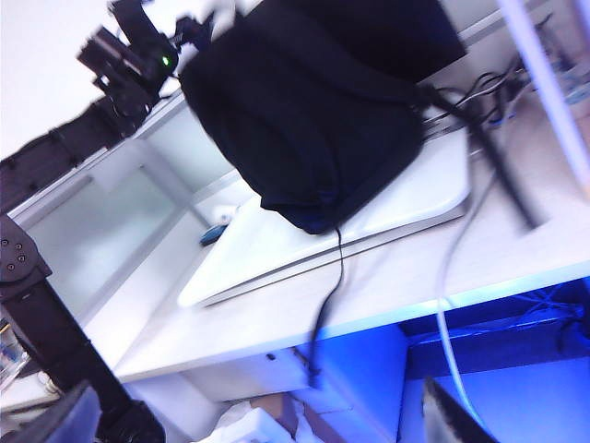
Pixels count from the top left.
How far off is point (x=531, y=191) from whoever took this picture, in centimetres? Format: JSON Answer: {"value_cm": 63.0}
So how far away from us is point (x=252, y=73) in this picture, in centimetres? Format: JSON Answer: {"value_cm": 73.7}
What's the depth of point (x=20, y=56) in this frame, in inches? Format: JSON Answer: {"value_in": 46.3}
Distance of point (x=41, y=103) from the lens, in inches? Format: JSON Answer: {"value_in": 48.6}
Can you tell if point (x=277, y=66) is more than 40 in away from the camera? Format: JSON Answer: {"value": false}
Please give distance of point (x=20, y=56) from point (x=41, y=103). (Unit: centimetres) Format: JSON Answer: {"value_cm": 13.4}
